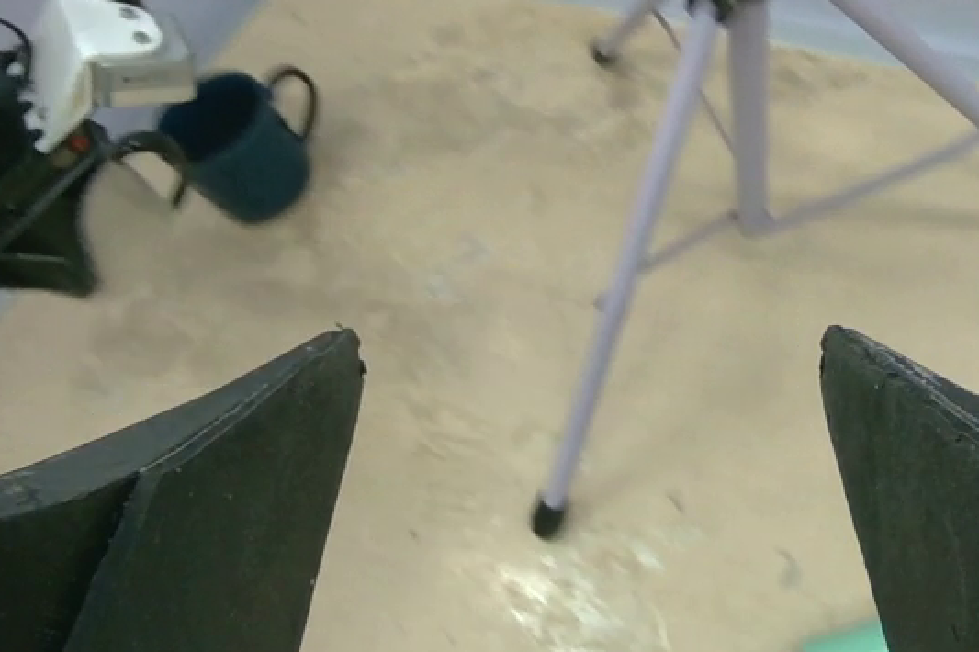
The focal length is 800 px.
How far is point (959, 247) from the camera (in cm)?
50.7
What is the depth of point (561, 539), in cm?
46.0
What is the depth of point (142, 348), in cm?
58.8
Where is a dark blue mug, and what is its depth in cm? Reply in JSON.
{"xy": [245, 151], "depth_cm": 57.2}
